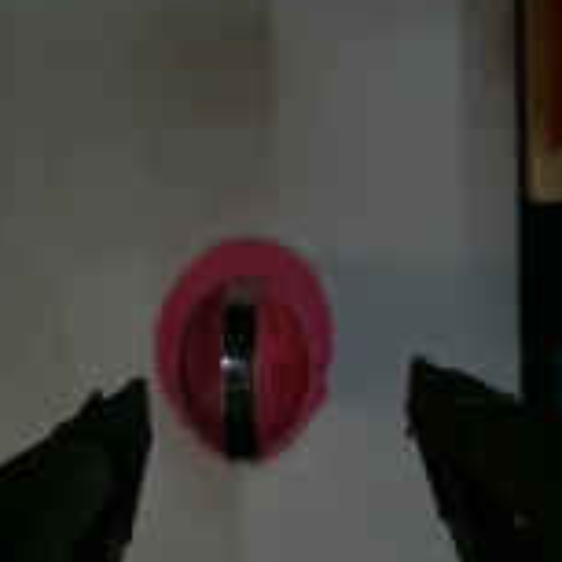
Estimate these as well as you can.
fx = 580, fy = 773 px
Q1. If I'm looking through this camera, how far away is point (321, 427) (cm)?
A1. ~28 centimetres

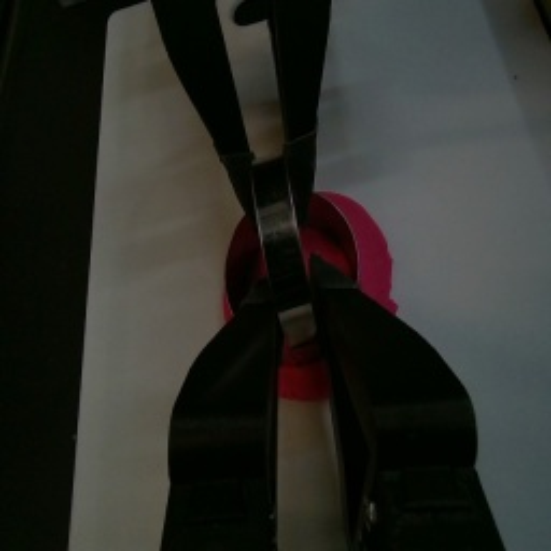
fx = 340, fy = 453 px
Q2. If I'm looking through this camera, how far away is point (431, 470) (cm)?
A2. ~7 centimetres

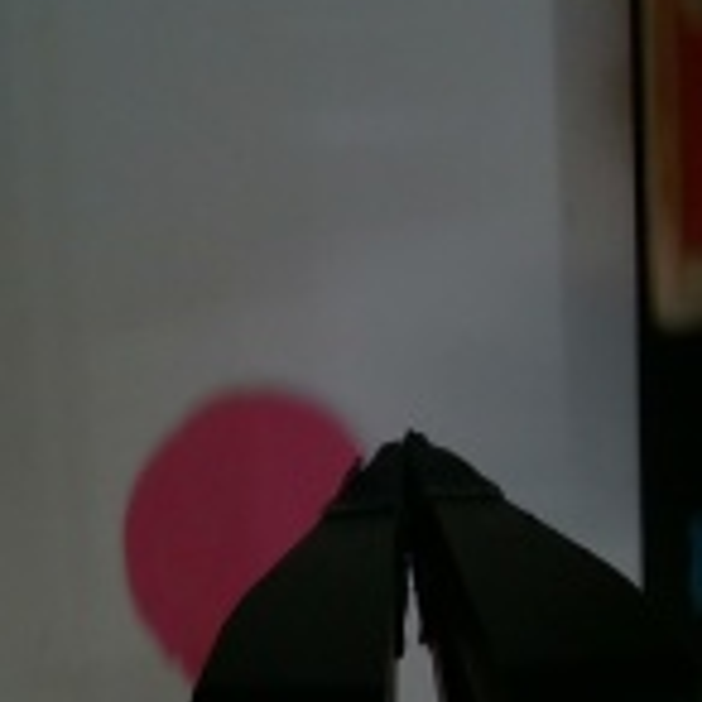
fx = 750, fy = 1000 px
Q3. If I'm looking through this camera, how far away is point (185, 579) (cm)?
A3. ~25 centimetres

